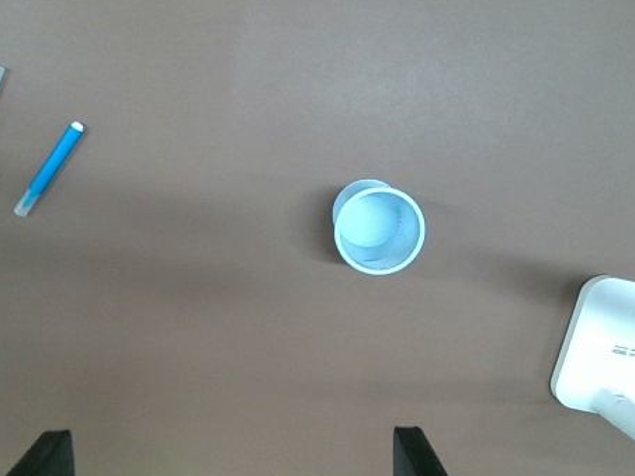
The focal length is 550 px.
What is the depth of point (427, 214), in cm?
63.4
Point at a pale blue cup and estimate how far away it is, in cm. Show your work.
Position in the image: (381, 226)
Endpoints: (379, 181), (379, 274)
Span in pixels = 274 - 181 = 93 px
Real span ≈ 9.6 cm
Depth = focal length · real span / span in pixels = 550 · 9.6 / 93 = 56.8 cm
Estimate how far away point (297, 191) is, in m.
0.636
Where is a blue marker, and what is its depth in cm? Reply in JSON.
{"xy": [56, 159], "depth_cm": 62.9}
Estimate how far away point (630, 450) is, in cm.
67.9
